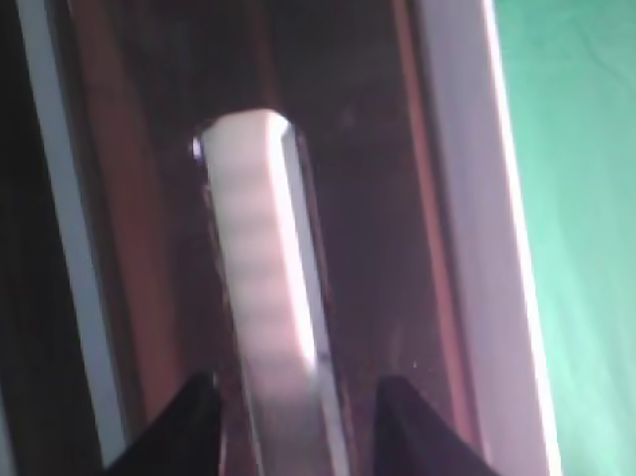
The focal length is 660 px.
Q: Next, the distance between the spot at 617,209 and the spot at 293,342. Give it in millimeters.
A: 293 mm.
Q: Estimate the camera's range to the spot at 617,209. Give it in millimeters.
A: 352 mm.
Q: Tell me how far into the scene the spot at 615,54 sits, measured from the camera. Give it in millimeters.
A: 344 mm.
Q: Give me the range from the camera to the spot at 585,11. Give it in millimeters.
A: 345 mm.
